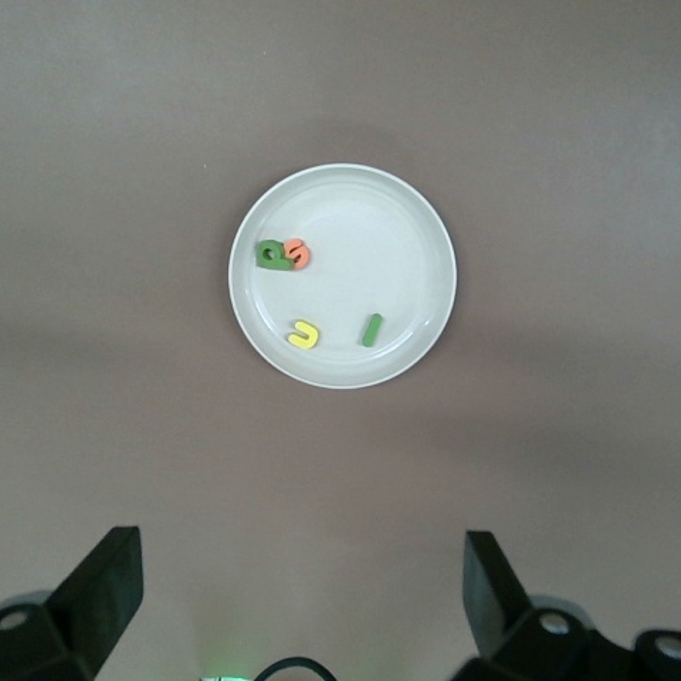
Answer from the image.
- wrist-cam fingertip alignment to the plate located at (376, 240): right by 4 cm; up by 11 cm
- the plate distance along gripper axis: 34 cm
